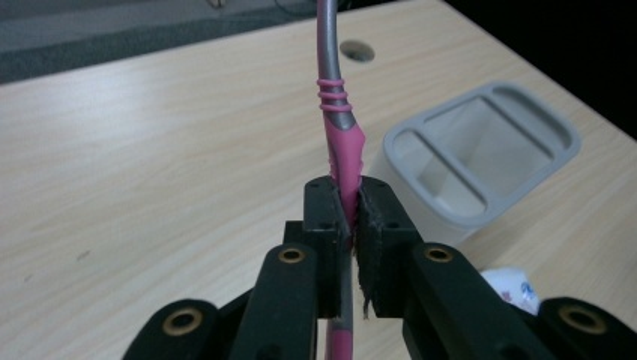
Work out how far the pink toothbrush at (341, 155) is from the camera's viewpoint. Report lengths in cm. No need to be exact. Roughly 9cm.
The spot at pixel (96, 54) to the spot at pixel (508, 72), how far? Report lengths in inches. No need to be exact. Roughly 57in.
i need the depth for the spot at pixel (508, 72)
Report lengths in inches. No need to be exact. Roughly 19in.
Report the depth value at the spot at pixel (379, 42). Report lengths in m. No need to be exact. Roughly 0.46m.
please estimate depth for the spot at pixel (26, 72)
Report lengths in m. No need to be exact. Roughly 1.16m.
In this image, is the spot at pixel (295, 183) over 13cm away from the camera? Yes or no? Yes.
